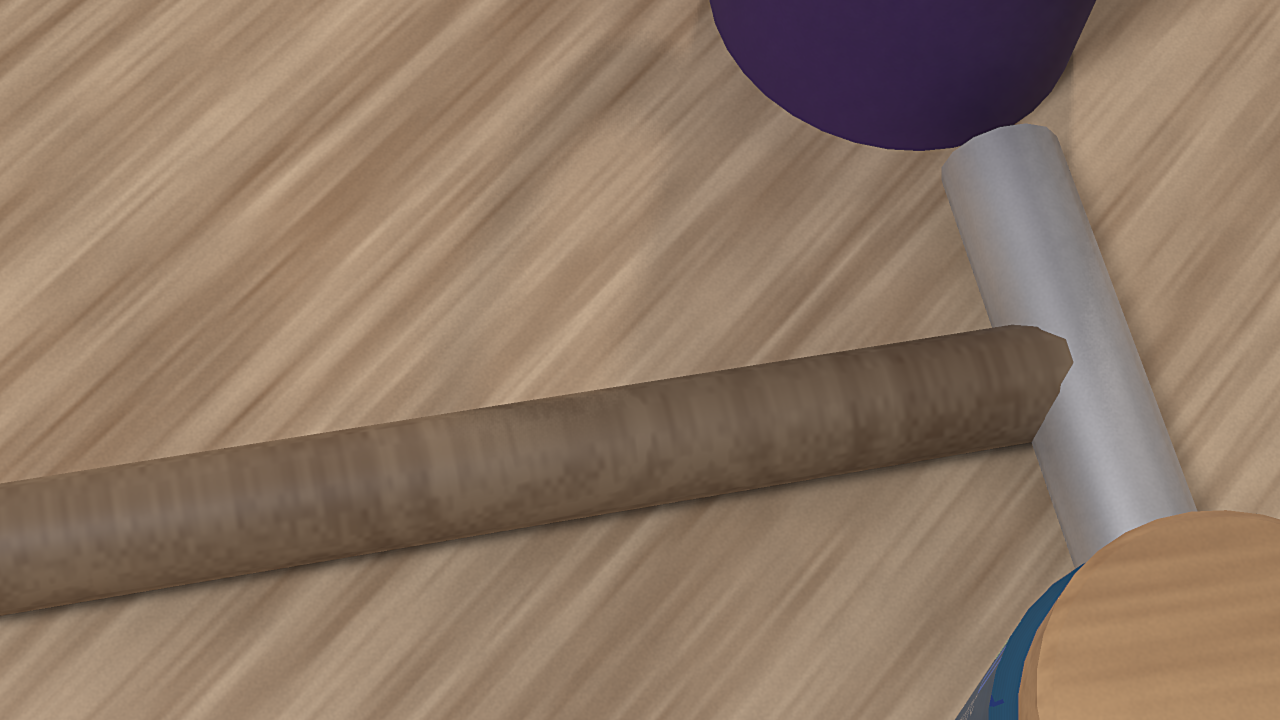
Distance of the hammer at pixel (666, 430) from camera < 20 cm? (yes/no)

no

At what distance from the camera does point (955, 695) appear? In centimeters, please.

45.8

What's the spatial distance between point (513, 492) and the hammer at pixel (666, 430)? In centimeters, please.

3.3

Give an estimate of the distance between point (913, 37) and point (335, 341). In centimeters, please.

13.8

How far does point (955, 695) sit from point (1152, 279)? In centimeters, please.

11.3

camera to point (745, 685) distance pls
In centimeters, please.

45.5

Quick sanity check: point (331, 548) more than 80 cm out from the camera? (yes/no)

no

